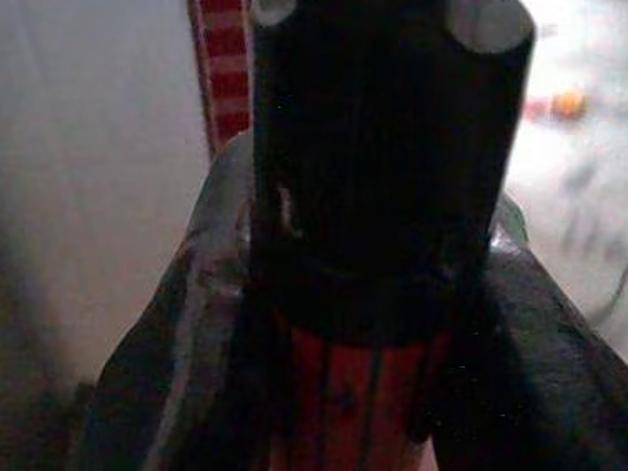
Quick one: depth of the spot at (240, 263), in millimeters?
71 millimeters or so.
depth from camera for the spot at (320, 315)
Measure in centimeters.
6.6 centimeters, roughly.
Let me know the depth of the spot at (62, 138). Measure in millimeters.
About 785 millimeters.
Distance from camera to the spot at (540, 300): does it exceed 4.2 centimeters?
Yes.
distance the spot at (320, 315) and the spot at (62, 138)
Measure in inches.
Approximately 31.0 inches.
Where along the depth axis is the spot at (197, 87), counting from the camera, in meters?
I'd say 0.739 meters.
